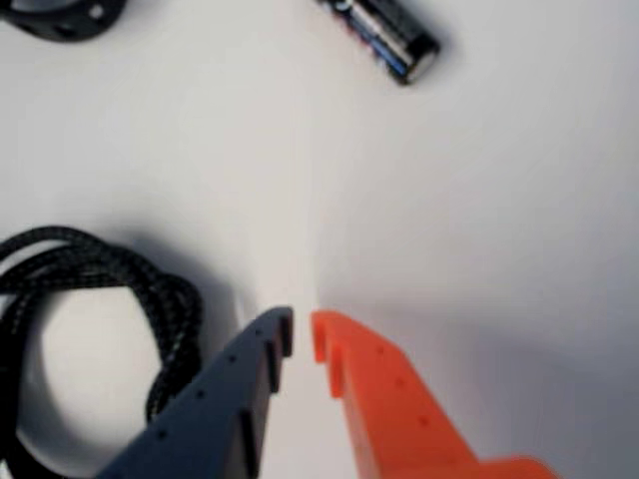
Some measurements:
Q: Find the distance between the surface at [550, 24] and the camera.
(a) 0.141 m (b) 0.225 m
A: (a) 0.141 m
